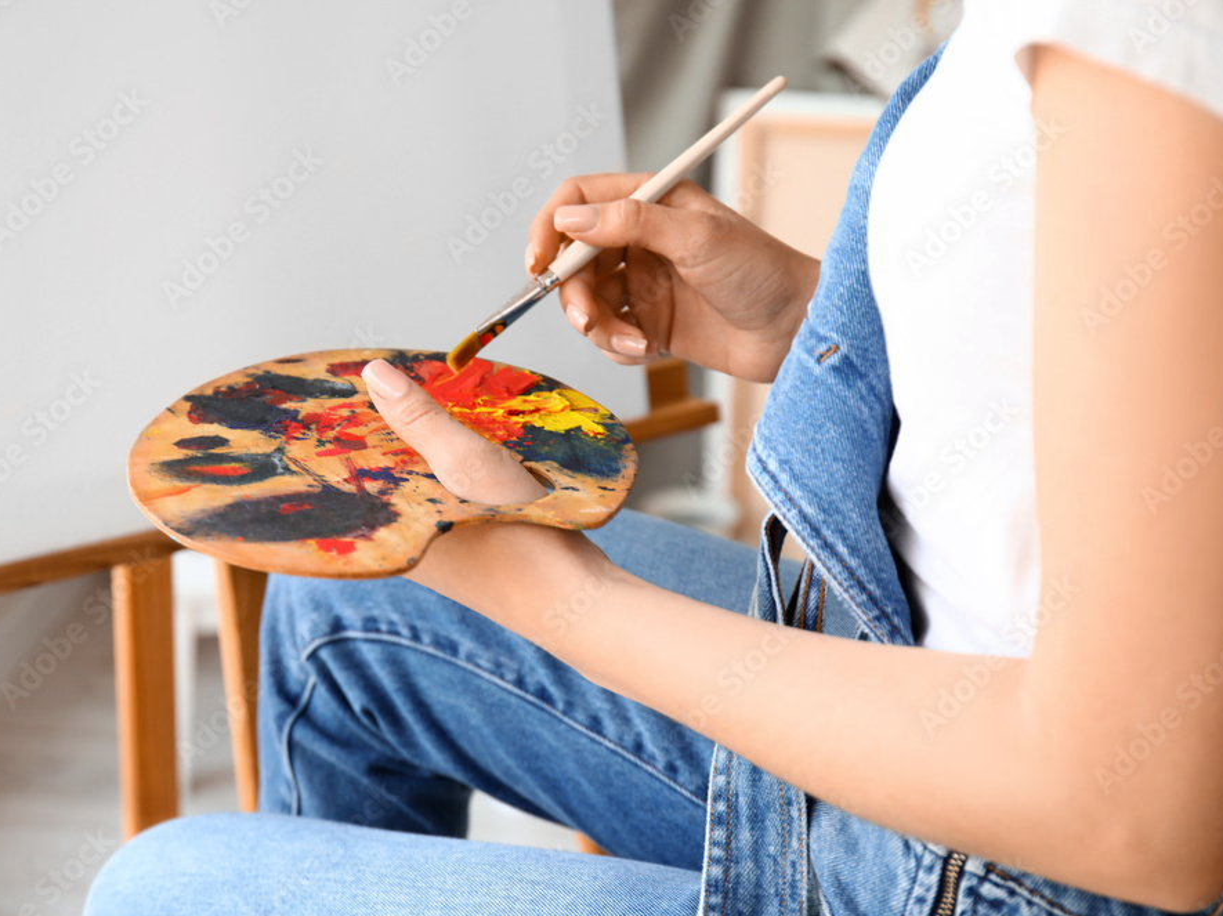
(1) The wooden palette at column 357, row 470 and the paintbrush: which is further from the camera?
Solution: the paintbrush
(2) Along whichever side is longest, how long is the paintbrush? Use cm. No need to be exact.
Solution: around 24 cm
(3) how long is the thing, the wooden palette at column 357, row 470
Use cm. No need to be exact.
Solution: around 23 cm
